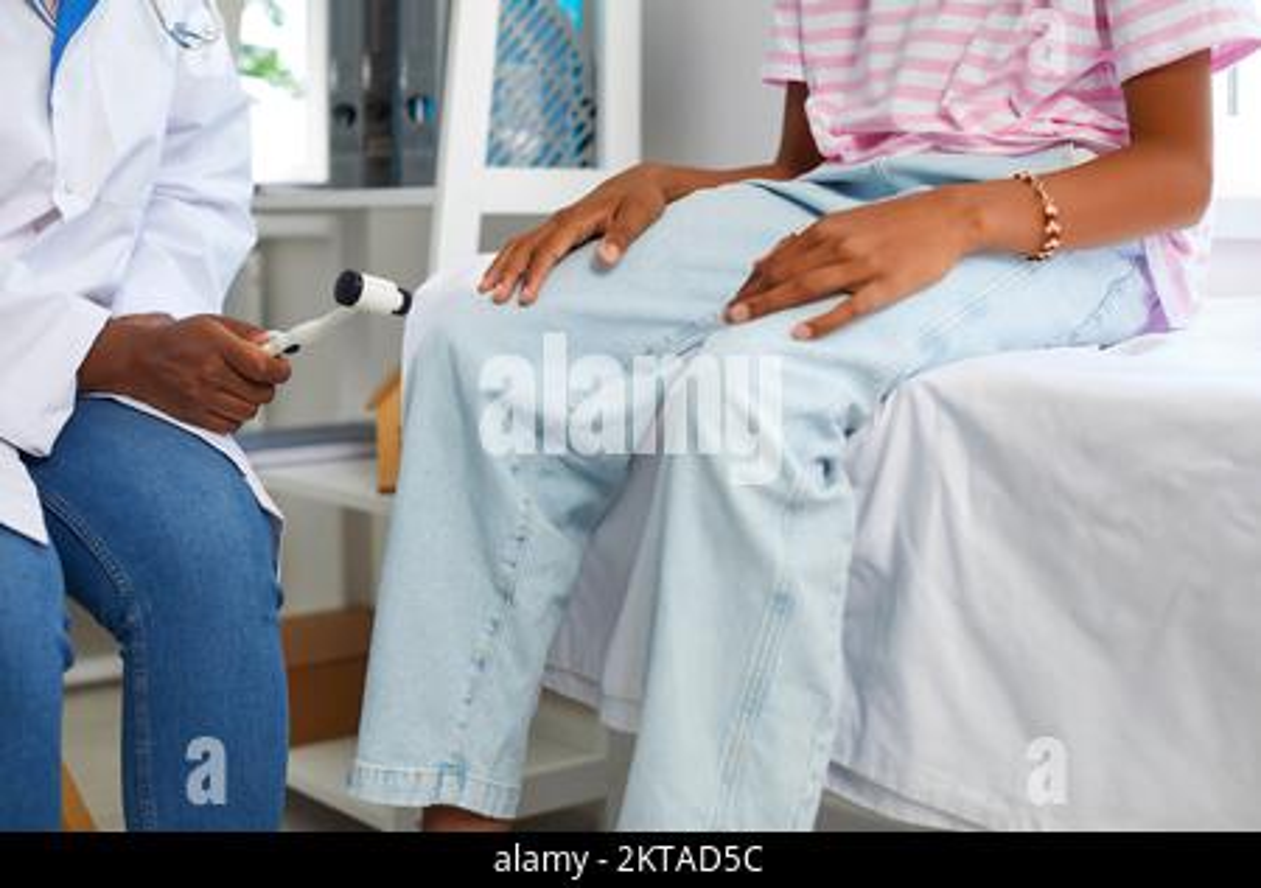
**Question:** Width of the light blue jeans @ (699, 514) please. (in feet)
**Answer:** 1.4

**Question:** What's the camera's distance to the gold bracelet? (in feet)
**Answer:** 5.7

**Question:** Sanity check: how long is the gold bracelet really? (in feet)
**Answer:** 0.2

